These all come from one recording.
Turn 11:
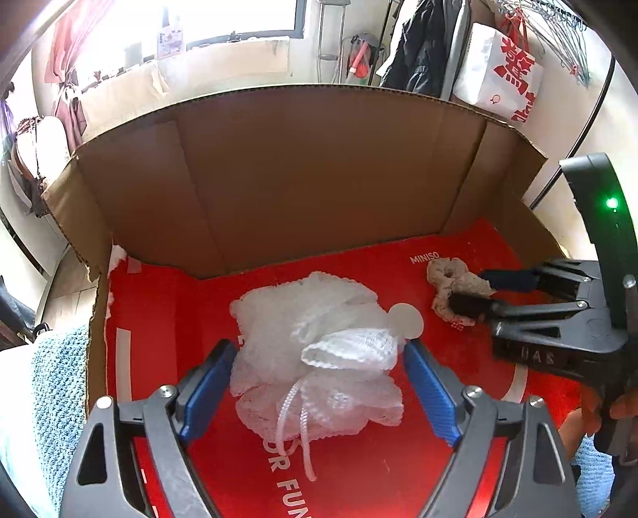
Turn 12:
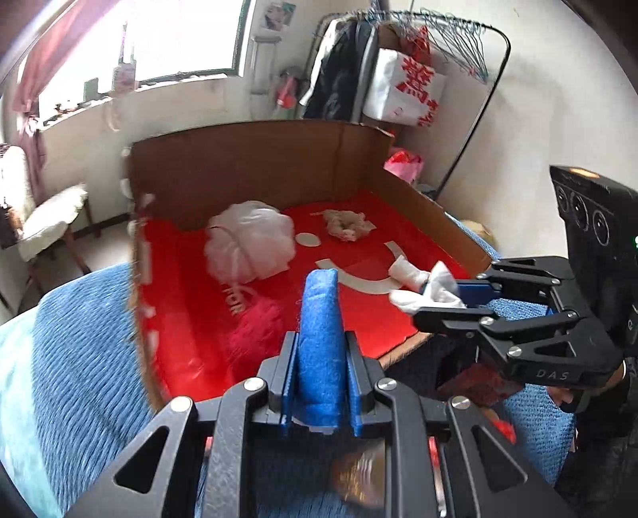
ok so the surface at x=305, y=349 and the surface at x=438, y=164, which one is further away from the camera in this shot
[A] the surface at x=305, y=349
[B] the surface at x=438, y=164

B

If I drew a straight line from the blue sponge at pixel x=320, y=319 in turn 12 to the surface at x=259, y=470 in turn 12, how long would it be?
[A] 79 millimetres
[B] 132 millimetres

B

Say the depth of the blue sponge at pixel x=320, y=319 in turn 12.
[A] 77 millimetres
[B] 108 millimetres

B

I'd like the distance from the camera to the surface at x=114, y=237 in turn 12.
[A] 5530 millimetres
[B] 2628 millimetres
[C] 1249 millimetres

C

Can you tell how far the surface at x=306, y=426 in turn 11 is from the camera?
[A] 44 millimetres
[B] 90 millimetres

B

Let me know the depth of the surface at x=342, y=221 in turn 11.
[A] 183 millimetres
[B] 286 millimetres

A

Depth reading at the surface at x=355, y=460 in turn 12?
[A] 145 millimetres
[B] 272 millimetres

A

